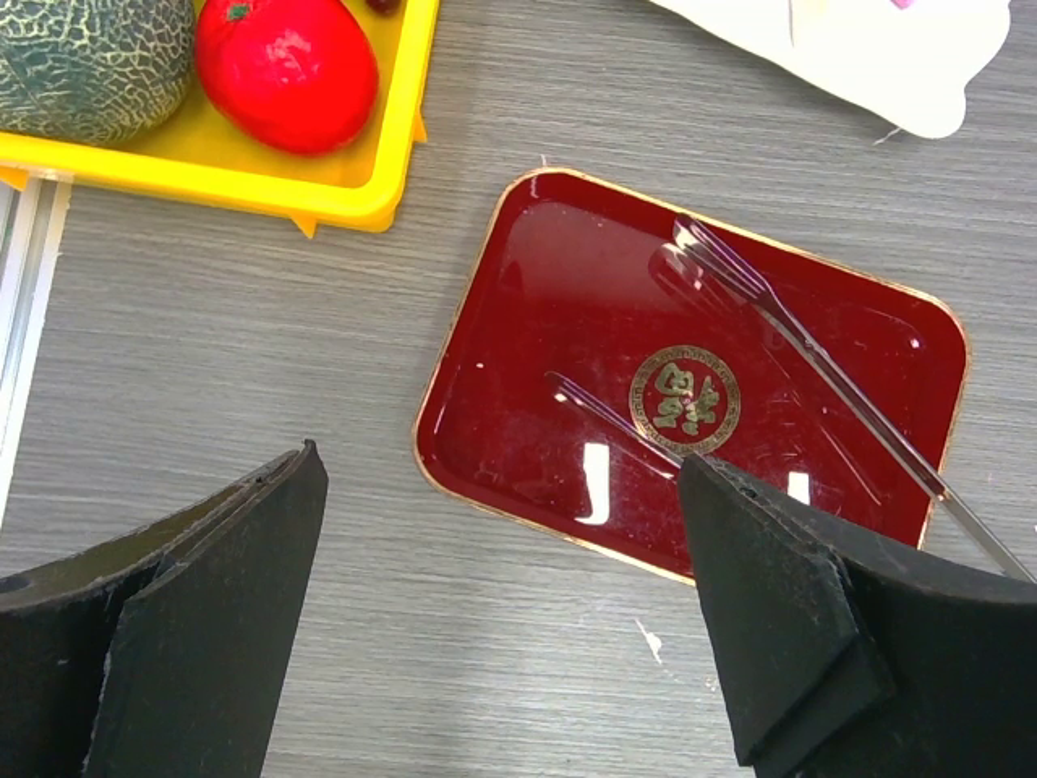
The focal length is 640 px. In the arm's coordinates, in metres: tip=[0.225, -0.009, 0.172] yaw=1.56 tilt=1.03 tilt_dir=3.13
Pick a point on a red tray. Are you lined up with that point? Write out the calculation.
Red tray: pixel (571, 295)
Going straight down, the gripper lands at: (509, 481)
Gap right in the image ≈ 0.031 m
Gap up in the image ≈ 0.093 m
Image right, in the arm's axes = (cos(yaw), sin(yaw)) = (cos(1.56), sin(1.56)) = (0.011, 1.000)
Image up, in the arm's axes = (-sin(yaw), cos(yaw)) = (-1.000, 0.011)
Move = gap right × image right + gap up × image up = 0.031 × (0.011, 1.000) + 0.093 × (-1.000, 0.011) = (-0.093, 0.032) m
Goal = tip + move = (0.225, -0.009) + (-0.093, 0.032) = (0.132, 0.023) m
Length of the move = √((-0.093)² + 0.032²) = 0.098 m
Lined up (within 0.02 m)? 0.098 ≥ 0.02, so no
